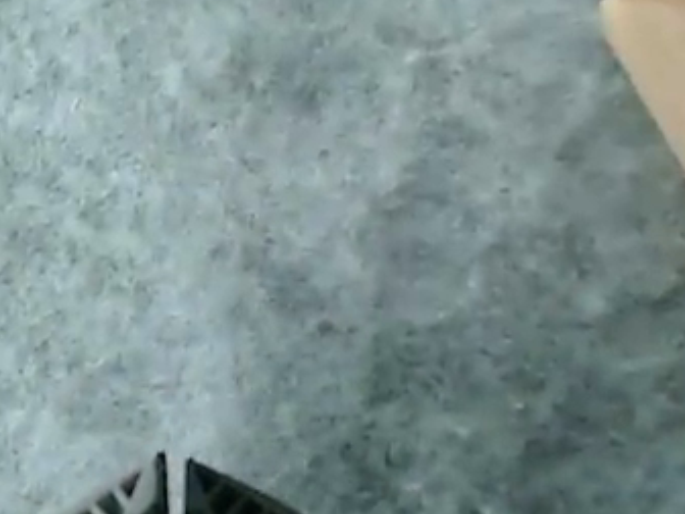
### Is pixel column 133, row 504 less than 8.7 centimetres out from the lens?
a: Yes
b: No
b

### Is pixel column 367, row 439 less than 30 centimetres out from the lens?
a: Yes
b: No
a

### Is pixel column 139, row 78 less than 9.9 centimetres out from the lens?
a: Yes
b: No
b

### Is pixel column 567, row 129 less than 20 centimetres out from the lens?
a: No
b: Yes
b

### Is pixel column 182, row 82 less than 8 centimetres out from the lens?
a: No
b: Yes
a

### Is pixel column 378, row 311 less than 30 centimetres out from the lens?
a: Yes
b: No
a

